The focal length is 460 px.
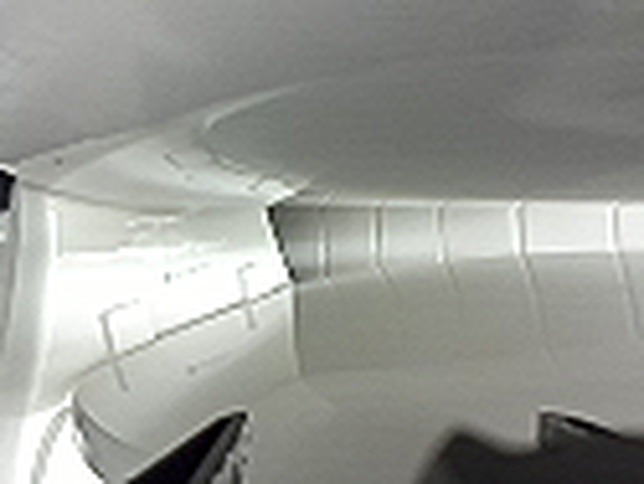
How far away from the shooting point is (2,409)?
0.307 meters

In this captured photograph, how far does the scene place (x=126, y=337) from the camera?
35.6 cm

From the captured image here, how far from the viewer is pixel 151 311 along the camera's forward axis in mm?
377

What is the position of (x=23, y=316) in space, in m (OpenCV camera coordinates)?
(-0.212, 0.053, 0.317)

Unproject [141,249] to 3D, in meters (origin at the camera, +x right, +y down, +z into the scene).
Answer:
(-0.149, 0.006, 0.375)

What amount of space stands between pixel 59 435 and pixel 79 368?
0.046 meters

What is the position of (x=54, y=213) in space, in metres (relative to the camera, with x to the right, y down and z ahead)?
(-0.193, -0.020, 0.325)

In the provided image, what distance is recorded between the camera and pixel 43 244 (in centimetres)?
32.1

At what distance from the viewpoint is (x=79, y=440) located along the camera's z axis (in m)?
0.319

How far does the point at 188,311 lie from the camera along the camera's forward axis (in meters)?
0.406

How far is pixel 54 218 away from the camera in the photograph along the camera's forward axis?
0.324 metres

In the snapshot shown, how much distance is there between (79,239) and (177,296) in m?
0.096

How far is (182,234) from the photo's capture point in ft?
1.343

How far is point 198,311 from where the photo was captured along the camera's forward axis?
1.361 ft
